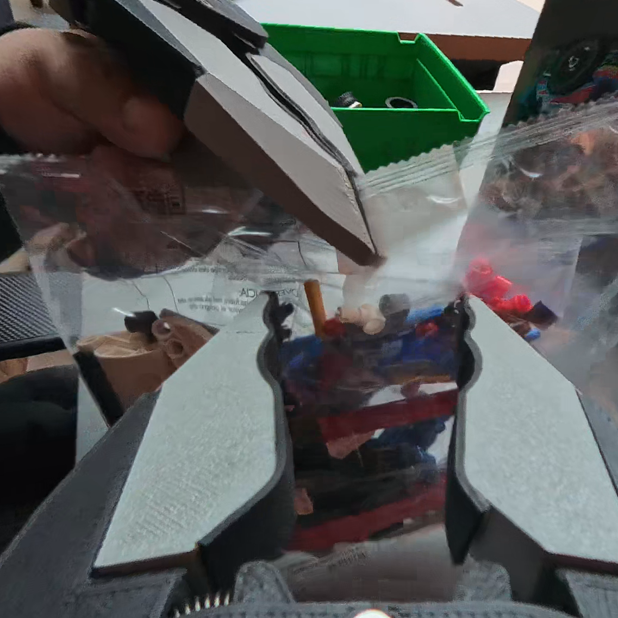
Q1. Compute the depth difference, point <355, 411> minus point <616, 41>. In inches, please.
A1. -7.7 in

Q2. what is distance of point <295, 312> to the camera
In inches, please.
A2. 5.1 in

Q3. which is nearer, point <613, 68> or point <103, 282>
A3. Point <103, 282>

